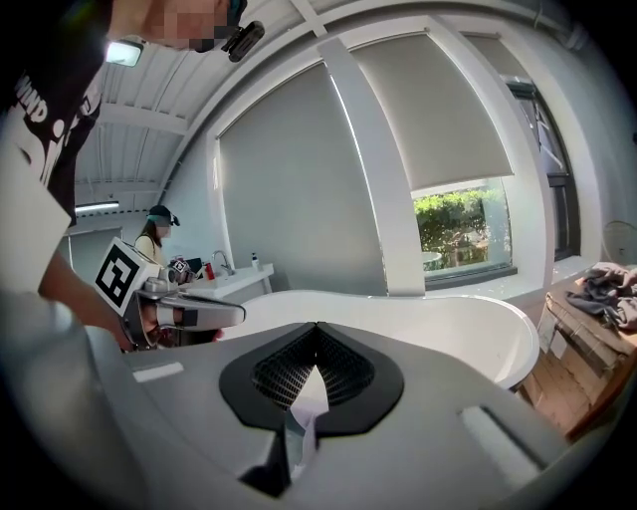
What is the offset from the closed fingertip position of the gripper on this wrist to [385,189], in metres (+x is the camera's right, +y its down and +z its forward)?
(0.356, -0.373, 0.612)

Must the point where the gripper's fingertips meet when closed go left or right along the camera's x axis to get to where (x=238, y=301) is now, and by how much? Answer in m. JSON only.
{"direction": "left", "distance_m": 0.502}

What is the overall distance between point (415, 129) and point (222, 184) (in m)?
1.93

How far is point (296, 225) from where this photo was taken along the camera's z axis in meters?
1.17

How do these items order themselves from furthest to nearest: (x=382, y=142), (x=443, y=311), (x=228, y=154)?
(x=228, y=154)
(x=382, y=142)
(x=443, y=311)

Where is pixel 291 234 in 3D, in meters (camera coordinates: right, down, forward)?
(-0.226, -0.133, 1.205)

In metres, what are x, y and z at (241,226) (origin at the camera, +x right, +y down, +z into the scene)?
(-0.806, -0.252, 1.452)

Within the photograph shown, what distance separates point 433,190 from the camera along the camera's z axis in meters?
0.87

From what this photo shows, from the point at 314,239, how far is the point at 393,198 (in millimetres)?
620

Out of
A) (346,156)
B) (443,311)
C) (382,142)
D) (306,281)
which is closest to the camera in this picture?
(443,311)

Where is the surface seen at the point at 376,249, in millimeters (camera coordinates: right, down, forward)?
(378, -9, 949)

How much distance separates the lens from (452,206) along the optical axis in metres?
0.83

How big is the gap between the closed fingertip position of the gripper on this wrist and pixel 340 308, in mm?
816

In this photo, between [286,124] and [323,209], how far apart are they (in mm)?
864

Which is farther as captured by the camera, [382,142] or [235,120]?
[235,120]

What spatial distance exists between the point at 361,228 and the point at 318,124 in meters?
0.88

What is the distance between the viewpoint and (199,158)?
57.99 inches

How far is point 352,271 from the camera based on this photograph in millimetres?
1038

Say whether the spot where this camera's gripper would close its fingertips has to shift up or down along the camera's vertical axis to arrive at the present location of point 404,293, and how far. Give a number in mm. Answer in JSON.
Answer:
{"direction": "down", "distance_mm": 181}

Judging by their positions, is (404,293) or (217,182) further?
(217,182)

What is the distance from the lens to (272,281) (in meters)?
1.38

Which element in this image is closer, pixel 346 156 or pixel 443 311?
pixel 443 311

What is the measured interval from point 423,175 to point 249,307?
4.117 ft

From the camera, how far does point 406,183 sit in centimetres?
66.8

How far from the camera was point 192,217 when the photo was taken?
1683 millimetres

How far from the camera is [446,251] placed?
2.944 feet

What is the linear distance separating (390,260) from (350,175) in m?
0.61
